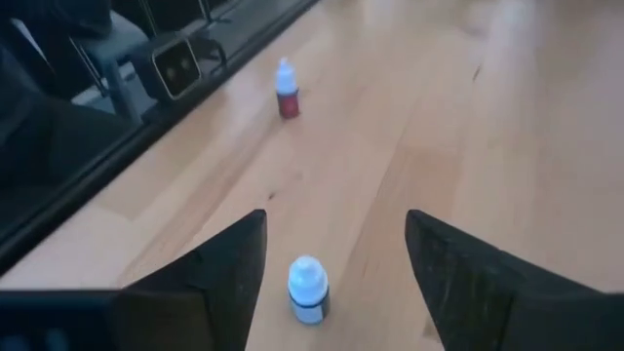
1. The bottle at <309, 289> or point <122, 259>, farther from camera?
point <122, 259>
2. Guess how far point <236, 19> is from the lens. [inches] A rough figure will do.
18 inches
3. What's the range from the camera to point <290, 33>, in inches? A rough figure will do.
16 inches
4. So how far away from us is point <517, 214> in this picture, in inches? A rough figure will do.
8 inches
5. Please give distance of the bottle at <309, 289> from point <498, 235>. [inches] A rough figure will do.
5 inches
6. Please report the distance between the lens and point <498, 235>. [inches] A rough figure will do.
7 inches
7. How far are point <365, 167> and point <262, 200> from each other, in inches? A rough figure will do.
3 inches
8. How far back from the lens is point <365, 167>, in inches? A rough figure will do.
9 inches
